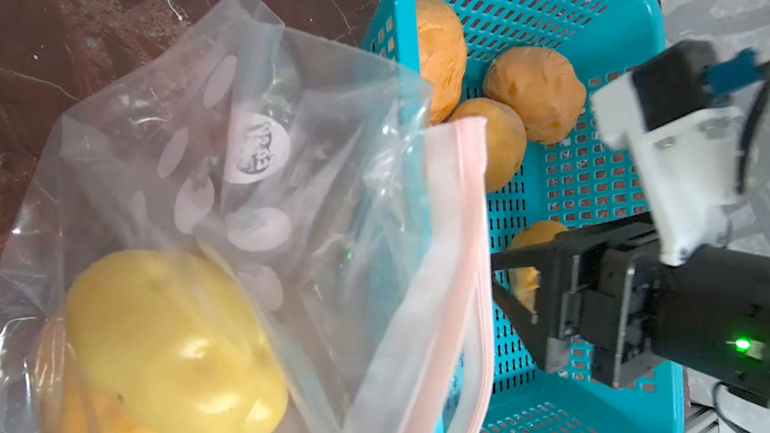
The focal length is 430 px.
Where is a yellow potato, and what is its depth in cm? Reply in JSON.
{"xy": [531, 81], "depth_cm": 33.6}
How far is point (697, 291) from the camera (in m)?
0.19
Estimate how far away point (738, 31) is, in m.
0.54
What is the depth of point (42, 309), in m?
0.22
